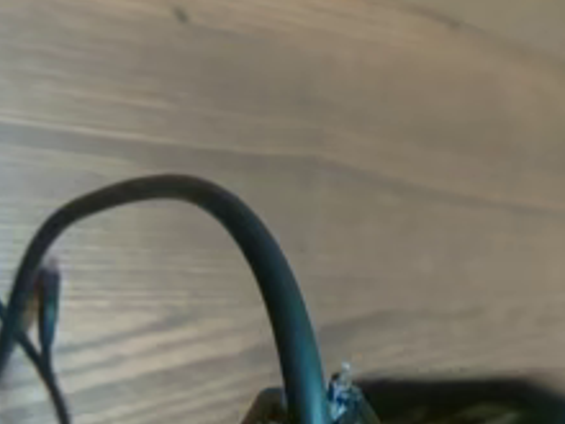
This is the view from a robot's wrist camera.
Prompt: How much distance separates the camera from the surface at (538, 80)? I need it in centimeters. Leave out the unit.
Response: 80.0

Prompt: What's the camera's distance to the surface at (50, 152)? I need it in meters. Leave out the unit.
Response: 0.415

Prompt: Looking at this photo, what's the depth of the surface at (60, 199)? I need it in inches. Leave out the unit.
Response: 16.1

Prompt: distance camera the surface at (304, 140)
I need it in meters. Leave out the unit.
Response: 0.543

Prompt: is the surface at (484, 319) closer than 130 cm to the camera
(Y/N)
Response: Y

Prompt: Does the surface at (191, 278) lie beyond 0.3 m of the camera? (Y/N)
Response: Y

